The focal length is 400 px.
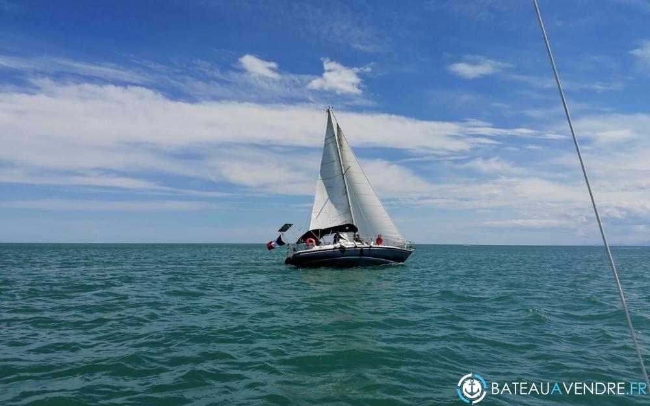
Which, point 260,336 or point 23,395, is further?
point 260,336

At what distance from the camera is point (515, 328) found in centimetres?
1389

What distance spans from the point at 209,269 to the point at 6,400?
112ft

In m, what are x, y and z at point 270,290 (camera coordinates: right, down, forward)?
(-3.18, 5.15, 23.55)

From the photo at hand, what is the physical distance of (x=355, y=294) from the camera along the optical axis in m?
21.6

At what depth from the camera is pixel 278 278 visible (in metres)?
30.5

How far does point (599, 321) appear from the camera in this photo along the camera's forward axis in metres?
15.1

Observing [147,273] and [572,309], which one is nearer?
[572,309]

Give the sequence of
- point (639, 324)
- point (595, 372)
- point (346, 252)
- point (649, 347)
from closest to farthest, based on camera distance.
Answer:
1. point (595, 372)
2. point (649, 347)
3. point (639, 324)
4. point (346, 252)

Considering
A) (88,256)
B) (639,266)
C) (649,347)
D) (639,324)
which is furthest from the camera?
(88,256)

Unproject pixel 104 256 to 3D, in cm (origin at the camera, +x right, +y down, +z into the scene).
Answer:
(-4113, 993, 7481)

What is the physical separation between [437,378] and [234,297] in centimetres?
1376

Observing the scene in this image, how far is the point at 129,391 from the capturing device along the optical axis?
8.15 meters

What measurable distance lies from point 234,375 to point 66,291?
18.7 m

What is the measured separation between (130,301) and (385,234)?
79.3ft

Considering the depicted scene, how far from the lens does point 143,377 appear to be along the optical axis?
8891 mm

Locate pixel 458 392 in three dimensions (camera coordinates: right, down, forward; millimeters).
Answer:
(2787, 3947, 8375)

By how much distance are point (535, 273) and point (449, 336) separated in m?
30.9

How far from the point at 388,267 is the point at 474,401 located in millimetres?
30401

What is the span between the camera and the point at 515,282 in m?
29.1

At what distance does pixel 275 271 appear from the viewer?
124ft

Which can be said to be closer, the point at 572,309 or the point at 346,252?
the point at 572,309

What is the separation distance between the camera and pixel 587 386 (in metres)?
8.78
